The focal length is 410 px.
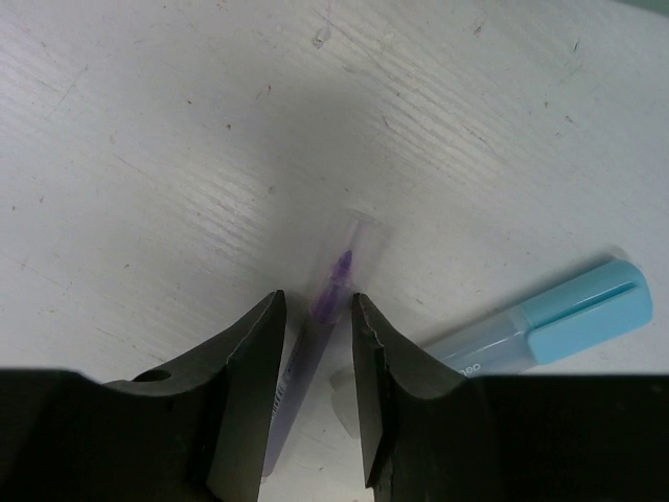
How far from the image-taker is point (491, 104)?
0.128m

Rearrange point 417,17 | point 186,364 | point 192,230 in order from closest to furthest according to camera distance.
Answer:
point 186,364
point 417,17
point 192,230

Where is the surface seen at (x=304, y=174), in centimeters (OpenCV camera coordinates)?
(-1.0, -2.7, 13.5)

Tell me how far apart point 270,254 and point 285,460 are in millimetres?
94

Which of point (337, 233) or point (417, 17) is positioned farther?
point (337, 233)

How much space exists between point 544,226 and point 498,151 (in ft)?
0.105

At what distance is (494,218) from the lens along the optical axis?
5.51 inches

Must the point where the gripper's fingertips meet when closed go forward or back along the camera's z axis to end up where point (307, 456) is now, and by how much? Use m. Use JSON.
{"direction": "forward", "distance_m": 0.025}

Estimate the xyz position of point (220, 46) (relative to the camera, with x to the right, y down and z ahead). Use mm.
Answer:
(-34, -63, 122)

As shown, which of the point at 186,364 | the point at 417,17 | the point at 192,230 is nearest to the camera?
the point at 186,364

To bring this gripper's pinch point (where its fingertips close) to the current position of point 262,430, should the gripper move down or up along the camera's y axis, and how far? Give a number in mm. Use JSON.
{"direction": "down", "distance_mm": 30}

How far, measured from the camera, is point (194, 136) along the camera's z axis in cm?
13.0

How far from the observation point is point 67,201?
13.7 centimetres

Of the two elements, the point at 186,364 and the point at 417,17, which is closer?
the point at 186,364

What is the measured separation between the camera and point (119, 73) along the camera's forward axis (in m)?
0.124

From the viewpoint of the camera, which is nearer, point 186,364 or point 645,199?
point 186,364

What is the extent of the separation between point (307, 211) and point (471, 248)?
5.9cm

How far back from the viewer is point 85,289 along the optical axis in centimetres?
14.8

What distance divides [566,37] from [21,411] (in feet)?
0.497

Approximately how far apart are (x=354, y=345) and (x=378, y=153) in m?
0.063

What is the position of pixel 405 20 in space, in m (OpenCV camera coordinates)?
(0.021, -0.070, 0.120)

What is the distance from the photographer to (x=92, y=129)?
0.424 ft

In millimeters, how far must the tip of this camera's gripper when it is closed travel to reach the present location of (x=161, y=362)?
67

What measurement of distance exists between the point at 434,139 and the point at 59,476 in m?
0.125

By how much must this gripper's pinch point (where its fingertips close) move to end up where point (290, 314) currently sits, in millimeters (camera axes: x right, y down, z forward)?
(-10, 5, 2)

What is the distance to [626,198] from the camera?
13.8 cm

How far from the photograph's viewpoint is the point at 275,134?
5.13 inches
